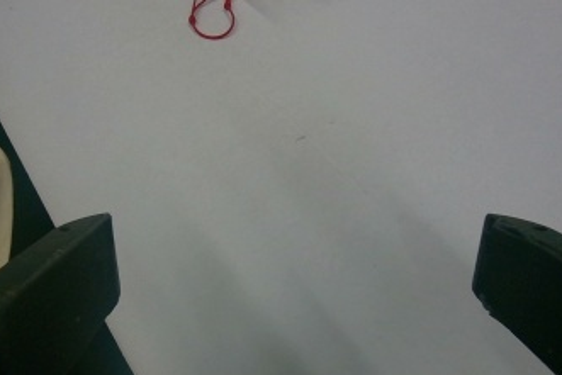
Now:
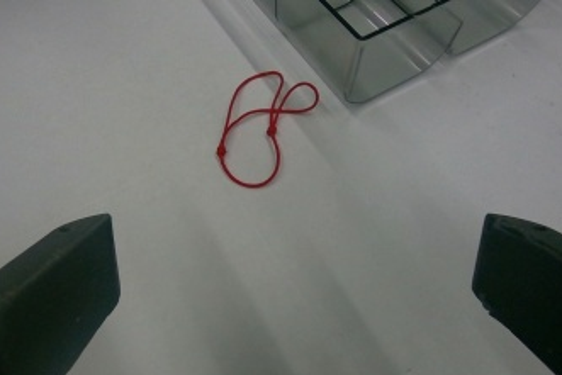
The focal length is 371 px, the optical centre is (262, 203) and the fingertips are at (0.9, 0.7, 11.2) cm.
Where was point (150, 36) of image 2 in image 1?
out of view
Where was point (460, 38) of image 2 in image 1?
out of view
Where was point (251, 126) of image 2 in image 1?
[212, 4]
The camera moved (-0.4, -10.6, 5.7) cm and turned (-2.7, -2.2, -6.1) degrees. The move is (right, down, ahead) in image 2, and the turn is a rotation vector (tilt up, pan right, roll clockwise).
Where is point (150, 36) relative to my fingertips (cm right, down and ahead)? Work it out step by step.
In image 1: out of view, so can't triangulate
Depth: about 20.5 cm
Right of the camera = (x - centre x) * depth / focal length = (150 - 262) * 20.5 / 371 = -6.2 cm
Down from the camera = (y - centre y) * depth / focal length = (36 - 203) * 20.5 / 371 = -9.2 cm
Offset = (right, down, depth) - fingertips = (-6.2, -9.2, 20.5) - (0.9, 0.7, 11.2) = (-7.1, -9.9, 9.3) cm
If I closed now, would that point be between the fingertips? no
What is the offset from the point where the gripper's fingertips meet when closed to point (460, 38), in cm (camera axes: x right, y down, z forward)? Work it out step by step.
In image 1: out of view, so can't triangulate
Depth: about 17.7 cm
Right of the camera: about 9.6 cm
Down from the camera: about -8.0 cm
Offset = (right, down, depth) - fingertips = (9.6, -8.0, 17.7) - (0.9, 0.7, 11.2) = (8.7, -8.7, 6.5) cm
If I closed now, would that point be between the fingertips? no
